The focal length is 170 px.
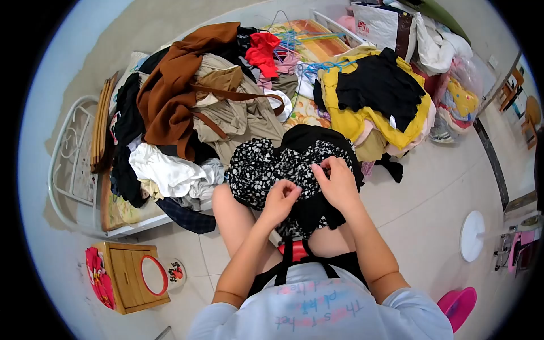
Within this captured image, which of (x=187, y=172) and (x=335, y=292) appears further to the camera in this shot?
(x=187, y=172)

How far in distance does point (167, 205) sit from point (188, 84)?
0.452m

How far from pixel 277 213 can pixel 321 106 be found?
0.457 m

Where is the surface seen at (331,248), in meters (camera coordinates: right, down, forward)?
(0.129, 0.212, 0.430)

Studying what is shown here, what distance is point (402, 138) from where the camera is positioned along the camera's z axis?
1.640 ft

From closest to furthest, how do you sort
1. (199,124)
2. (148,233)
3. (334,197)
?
(334,197)
(199,124)
(148,233)

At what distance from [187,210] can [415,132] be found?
0.926 m

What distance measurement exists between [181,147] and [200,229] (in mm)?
462

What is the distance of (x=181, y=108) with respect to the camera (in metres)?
0.444

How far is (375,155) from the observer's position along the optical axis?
625mm

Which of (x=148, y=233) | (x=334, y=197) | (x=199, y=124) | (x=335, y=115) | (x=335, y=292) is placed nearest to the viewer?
(x=335, y=292)

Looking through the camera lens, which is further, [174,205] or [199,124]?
[174,205]

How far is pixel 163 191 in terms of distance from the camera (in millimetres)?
486

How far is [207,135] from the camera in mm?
501

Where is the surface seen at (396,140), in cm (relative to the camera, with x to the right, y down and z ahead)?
(38.5, -10.4, 50.5)

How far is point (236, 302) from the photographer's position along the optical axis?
0.290m

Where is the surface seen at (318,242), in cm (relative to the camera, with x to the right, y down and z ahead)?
(9.6, 19.9, 44.9)

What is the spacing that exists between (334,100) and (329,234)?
0.443 metres

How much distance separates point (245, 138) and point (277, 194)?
29.8 centimetres

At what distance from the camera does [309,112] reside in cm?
65.2

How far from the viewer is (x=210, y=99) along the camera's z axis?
1.587 ft

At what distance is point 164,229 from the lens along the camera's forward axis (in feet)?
3.256

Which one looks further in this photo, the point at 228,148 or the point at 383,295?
the point at 228,148
